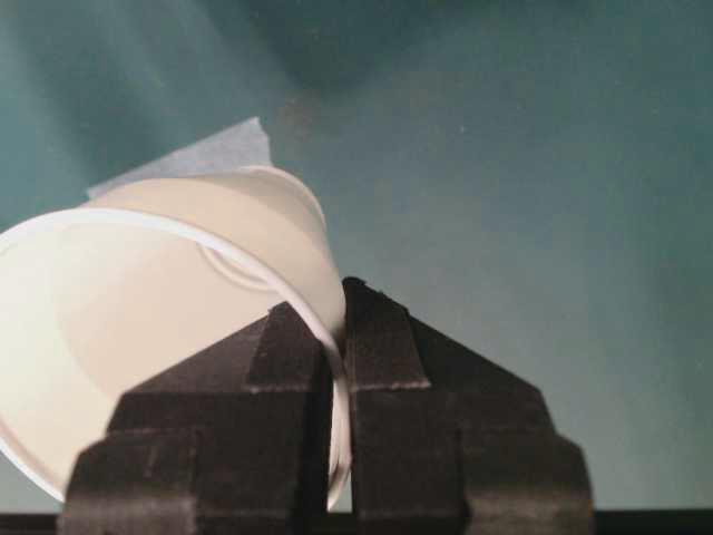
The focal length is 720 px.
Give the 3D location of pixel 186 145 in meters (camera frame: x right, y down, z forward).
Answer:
(-0.057, -0.046, 0.250)

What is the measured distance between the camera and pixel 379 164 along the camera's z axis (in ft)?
0.801

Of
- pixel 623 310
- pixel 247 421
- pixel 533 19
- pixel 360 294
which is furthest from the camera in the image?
pixel 623 310

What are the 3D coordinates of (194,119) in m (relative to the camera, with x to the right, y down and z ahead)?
(-0.053, -0.054, 0.246)

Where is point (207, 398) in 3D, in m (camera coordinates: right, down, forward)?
(-0.017, 0.015, 0.088)

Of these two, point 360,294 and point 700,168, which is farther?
point 700,168

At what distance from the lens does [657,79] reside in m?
0.223

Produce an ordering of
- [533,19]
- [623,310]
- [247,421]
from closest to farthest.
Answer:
[247,421] → [533,19] → [623,310]

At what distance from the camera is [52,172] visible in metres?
0.261

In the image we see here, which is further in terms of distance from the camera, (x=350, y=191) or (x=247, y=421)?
(x=350, y=191)

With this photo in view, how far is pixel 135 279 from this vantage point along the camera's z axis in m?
0.162

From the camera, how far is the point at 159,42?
0.776 ft

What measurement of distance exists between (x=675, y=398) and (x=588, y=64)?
12.7 centimetres

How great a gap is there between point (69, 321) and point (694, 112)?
0.628ft

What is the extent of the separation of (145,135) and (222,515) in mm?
196

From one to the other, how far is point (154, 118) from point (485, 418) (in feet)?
0.648

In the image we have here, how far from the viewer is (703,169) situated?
23.2 centimetres

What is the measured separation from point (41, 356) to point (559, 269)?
17.3cm

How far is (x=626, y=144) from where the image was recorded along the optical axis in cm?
23.2

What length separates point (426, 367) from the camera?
98 mm

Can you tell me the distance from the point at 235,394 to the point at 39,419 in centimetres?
7.0

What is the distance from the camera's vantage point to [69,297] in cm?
14.8

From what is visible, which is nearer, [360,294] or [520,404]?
[520,404]
